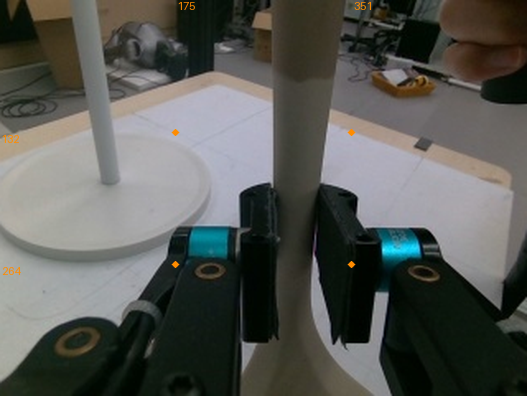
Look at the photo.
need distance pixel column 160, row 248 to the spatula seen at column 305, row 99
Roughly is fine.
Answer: 27 cm
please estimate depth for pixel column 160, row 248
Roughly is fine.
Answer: 32 cm
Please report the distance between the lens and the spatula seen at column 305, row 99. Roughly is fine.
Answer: 8 cm
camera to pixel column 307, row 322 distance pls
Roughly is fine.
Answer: 12 cm
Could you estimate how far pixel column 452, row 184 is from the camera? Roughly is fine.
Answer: 47 cm
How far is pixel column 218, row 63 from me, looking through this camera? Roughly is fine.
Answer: 284 cm
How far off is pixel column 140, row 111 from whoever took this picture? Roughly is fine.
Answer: 54 cm
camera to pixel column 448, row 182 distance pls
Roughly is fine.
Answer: 47 cm
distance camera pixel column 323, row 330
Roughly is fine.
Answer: 27 cm
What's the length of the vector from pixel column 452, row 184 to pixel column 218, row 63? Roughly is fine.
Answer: 267 cm
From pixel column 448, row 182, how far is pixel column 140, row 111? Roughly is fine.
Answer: 45 cm
